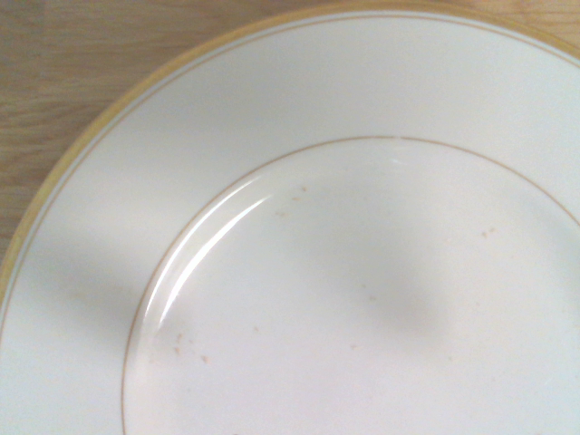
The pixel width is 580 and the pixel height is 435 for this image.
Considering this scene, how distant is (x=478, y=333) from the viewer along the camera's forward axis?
18.5 centimetres

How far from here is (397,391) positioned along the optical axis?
0.184 m

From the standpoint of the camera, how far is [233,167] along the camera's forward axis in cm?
18.3

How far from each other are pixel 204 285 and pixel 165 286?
1.3cm

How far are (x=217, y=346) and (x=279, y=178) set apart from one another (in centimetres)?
6.1

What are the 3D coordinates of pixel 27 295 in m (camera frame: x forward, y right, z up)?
(0.174, -0.083, -0.026)

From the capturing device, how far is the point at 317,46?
176 millimetres

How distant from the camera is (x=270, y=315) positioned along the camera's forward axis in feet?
0.612

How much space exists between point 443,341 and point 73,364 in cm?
12.0

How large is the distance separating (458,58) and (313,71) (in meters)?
0.046

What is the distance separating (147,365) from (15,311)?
0.044 meters

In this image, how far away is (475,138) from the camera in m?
0.183

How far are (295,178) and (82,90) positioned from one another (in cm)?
8.6

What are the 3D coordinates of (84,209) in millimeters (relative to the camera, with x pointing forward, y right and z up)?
(177, -66, 1)

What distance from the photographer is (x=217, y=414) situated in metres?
0.184

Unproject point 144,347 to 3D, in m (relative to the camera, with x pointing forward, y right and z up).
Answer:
(0.184, -0.049, -0.045)

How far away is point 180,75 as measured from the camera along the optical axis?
0.177 meters

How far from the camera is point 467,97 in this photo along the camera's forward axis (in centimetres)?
17.9
